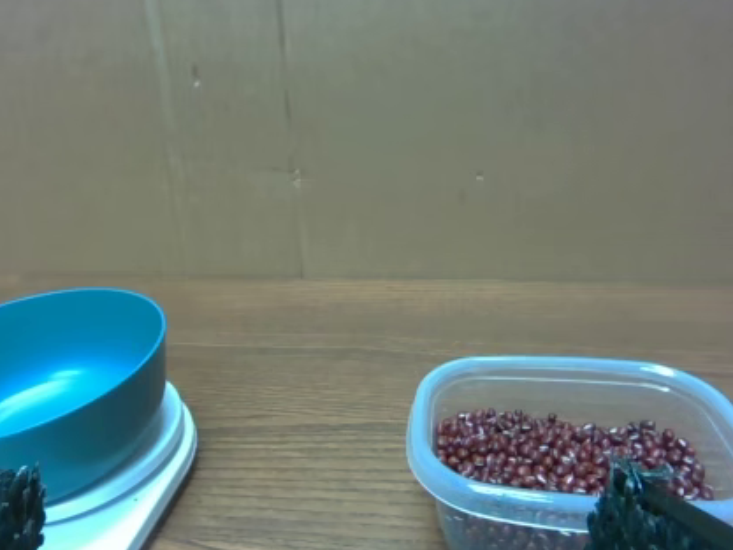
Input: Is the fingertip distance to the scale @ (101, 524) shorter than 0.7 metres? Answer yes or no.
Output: yes
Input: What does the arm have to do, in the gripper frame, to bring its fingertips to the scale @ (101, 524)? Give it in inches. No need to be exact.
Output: left by 5 inches, down by 7 inches, forward by 6 inches
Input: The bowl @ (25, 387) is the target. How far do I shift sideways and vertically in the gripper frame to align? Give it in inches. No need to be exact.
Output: left by 8 inches, down by 6 inches
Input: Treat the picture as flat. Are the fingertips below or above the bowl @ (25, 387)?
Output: below
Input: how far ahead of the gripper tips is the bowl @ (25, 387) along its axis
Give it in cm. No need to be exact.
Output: approx. 26 centimetres
